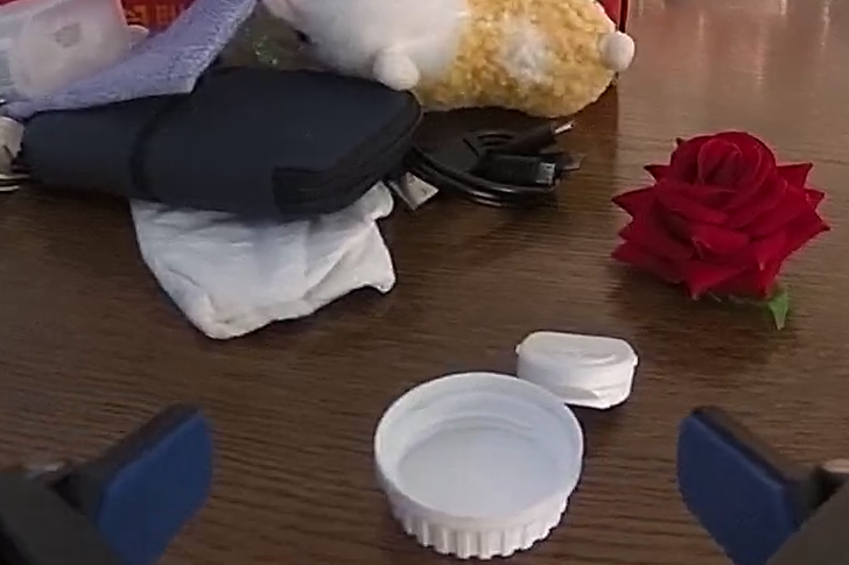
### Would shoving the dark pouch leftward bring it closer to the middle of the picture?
No.

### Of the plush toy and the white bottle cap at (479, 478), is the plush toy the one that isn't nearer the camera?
Yes.

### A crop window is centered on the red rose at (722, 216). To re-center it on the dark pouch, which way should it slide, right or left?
Left.

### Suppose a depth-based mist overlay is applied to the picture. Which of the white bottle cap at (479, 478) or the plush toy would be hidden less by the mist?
The white bottle cap.

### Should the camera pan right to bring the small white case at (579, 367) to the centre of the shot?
Yes.

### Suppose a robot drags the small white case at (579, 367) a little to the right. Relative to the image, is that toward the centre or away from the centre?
Away from the centre.

